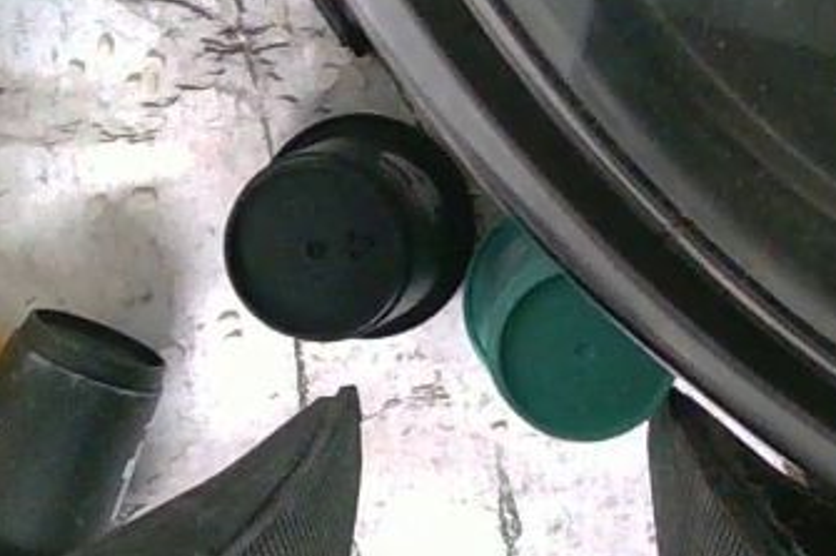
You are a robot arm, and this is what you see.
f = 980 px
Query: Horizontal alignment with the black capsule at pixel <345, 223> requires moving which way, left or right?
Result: left
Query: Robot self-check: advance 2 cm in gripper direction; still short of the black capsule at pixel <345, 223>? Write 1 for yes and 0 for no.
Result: 0
